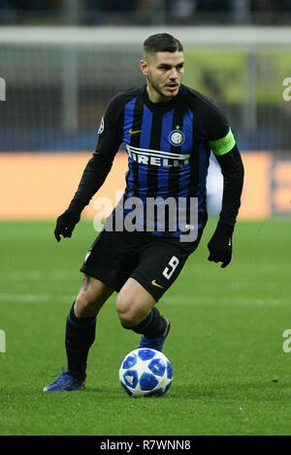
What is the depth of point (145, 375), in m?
10.539
